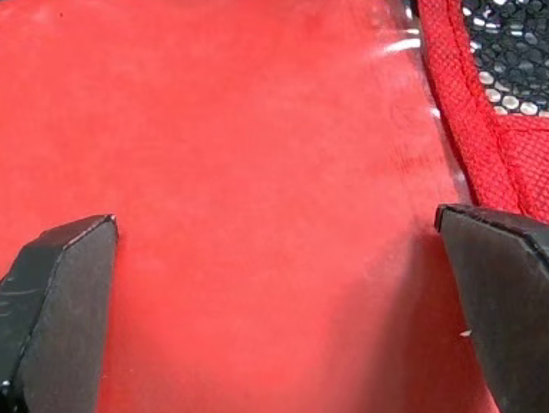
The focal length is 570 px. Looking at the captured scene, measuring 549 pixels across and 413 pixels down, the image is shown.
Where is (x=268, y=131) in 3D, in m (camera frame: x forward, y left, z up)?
(0.121, 0.001, 0.016)

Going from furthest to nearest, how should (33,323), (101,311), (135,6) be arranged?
(135,6) > (101,311) > (33,323)

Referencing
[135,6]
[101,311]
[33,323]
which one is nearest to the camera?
[33,323]

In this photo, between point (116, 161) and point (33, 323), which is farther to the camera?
point (116, 161)

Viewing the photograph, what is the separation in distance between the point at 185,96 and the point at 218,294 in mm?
44

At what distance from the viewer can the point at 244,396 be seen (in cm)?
10.1

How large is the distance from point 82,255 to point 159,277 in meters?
0.02

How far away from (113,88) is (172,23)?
0.02m

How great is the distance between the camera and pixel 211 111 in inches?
4.74

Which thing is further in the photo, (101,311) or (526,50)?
(526,50)

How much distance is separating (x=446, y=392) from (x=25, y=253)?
76 millimetres

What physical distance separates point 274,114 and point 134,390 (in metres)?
0.06

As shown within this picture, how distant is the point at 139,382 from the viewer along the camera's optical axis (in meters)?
0.10

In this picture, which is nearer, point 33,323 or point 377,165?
point 33,323

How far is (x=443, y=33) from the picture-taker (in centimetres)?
14.0

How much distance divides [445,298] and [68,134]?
0.08 m

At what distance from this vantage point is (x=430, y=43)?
5.45 inches

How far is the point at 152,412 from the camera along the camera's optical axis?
9.8 cm

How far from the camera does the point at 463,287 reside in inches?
4.01

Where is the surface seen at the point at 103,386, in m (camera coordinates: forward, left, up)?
(0.097, 0.029, -0.031)

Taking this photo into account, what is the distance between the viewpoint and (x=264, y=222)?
0.11 metres

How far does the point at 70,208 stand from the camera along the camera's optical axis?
107 mm

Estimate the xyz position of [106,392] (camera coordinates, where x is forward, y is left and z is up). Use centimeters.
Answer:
(9.7, 2.9, -3.2)
